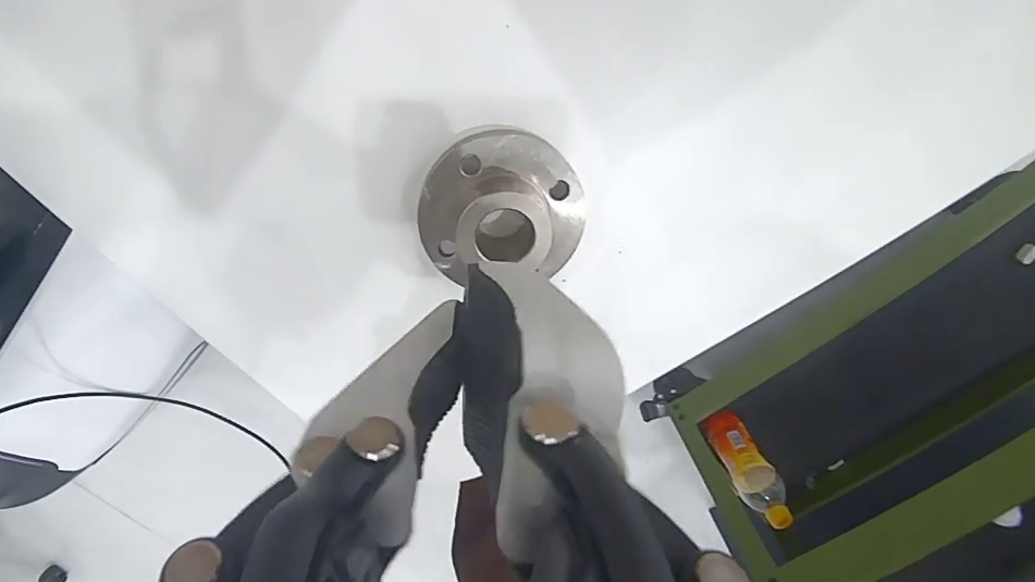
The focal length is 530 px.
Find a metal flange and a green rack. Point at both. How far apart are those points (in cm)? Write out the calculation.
Metal flange: at (446, 196), depth ~ 17.3 cm
Green rack: at (936, 457), depth ~ 87.7 cm
Offset across the image ~ 88.4 cm
Depth offset = 87.7 - 17.3 = 70.4 cm
Total distance = sqrt(offset across the image**2 + depth offset**2) = sqrt(88.4**2 + 70.4**2) = 113.0 cm
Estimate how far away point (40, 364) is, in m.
0.534
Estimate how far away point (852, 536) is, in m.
0.581
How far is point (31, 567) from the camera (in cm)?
125.0
